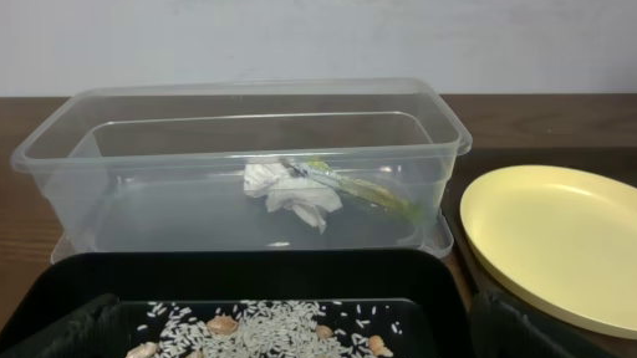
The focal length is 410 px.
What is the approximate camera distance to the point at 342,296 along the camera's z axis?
0.288 m

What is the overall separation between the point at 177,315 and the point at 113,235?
3.15 inches

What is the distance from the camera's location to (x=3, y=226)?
1.148 feet

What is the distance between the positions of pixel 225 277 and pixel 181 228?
5.3cm

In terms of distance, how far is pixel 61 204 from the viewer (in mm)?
275

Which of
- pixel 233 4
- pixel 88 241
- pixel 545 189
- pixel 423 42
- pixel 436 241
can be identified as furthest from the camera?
pixel 423 42

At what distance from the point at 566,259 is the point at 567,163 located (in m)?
0.151

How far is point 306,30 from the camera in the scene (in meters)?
0.544

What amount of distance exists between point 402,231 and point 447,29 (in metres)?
0.349

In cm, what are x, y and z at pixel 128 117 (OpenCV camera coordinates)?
(-17.7, -5.7, 36.5)

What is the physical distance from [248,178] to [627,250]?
307mm

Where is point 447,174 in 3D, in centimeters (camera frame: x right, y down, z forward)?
(9.0, -0.3, 28.8)

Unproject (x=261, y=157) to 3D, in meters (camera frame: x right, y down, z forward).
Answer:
(-0.037, -0.014, 0.259)

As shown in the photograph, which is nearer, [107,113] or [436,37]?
[107,113]

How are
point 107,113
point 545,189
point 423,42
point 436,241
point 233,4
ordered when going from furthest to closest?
point 423,42 > point 233,4 > point 545,189 > point 107,113 > point 436,241

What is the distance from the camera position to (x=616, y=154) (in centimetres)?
44.4

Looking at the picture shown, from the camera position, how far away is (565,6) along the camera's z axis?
1.756 ft

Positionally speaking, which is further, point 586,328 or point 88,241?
point 88,241

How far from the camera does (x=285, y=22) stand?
53.8 cm

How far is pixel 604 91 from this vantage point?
1.980 feet

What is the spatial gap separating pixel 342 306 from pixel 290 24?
39.6 centimetres

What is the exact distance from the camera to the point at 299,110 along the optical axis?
0.377 m

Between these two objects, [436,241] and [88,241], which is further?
[436,241]
